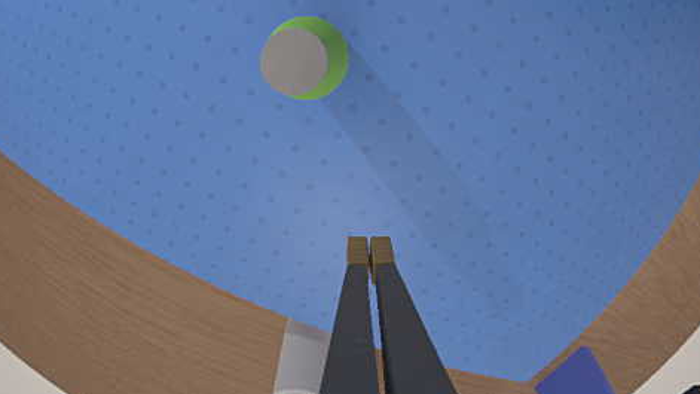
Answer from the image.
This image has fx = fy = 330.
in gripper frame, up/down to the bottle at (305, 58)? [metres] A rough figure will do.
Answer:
up 0.07 m
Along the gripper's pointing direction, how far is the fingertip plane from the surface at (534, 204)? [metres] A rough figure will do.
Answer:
0.17 m
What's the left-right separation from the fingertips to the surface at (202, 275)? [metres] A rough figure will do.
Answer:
left 0.18 m
